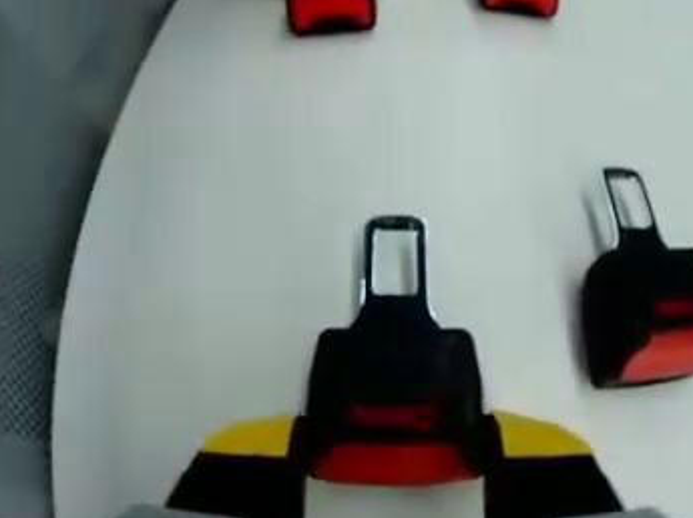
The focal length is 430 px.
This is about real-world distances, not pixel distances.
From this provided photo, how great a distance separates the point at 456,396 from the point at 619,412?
65mm

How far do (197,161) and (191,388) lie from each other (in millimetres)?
103

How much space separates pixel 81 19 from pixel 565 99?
1.003 feet

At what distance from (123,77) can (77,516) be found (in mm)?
268

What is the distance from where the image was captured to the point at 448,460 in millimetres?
104

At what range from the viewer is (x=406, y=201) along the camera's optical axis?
165 mm

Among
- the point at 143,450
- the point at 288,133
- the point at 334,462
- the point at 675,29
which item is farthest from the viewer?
the point at 675,29

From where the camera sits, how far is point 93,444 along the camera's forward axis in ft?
0.437

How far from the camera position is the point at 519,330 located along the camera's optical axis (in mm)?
138

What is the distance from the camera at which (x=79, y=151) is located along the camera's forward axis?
0.215m

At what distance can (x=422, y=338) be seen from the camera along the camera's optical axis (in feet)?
0.415

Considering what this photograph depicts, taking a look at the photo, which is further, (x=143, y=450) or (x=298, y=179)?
(x=298, y=179)

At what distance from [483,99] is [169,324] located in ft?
0.562

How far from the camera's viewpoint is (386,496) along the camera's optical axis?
0.391 feet

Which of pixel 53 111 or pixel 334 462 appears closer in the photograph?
pixel 334 462

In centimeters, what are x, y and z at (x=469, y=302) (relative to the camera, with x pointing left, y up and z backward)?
(-4.3, -1.5, -14.4)

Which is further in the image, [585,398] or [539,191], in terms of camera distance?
[539,191]

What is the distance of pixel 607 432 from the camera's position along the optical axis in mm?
116

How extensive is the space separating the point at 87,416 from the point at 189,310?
2.52 inches

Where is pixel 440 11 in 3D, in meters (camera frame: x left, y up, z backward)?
(-0.056, 0.152, -0.224)

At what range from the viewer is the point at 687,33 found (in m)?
0.207

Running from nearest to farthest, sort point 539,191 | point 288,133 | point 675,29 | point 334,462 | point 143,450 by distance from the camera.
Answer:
point 334,462, point 143,450, point 539,191, point 288,133, point 675,29

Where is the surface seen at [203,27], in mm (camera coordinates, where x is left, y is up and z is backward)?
(99, 153, -243)
